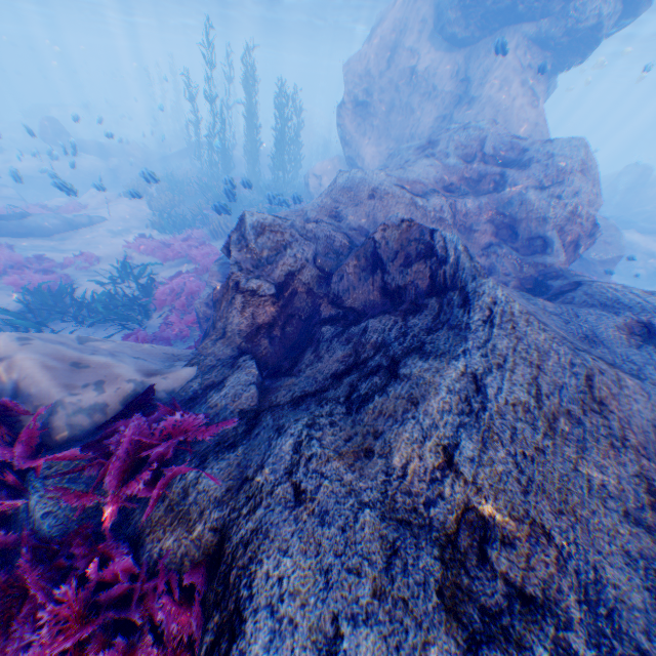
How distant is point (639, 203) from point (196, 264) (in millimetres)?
31433

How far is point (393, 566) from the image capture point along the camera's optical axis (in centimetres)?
212

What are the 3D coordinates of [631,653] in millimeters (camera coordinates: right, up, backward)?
(1830, -1959, -1975)

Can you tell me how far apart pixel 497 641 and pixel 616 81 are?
79.1 metres

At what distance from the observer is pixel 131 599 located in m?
2.27

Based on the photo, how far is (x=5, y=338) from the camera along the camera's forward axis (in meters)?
3.58

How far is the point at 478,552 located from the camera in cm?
231

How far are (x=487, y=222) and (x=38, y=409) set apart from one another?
9.11 meters

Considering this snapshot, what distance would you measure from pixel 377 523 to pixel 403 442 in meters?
0.64

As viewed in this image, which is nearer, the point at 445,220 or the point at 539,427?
the point at 539,427

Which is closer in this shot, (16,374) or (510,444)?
(510,444)

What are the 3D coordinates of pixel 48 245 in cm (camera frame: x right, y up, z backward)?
(-1152, 340, -1352)

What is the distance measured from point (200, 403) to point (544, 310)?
18.0 feet

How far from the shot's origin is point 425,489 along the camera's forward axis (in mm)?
2482

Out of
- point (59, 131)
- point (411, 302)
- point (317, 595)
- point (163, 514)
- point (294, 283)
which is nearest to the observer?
point (317, 595)

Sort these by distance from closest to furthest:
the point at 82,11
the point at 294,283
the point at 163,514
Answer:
the point at 163,514, the point at 294,283, the point at 82,11

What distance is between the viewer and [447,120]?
47.1 feet

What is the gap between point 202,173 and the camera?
75.6 ft

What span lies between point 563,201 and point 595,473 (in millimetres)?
7581

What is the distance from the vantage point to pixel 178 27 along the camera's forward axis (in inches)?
1646

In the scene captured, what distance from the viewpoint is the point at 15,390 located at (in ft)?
10.8

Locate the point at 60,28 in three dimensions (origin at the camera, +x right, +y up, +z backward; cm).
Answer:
(-4134, 4642, -5078)

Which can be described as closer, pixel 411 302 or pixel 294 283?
pixel 411 302
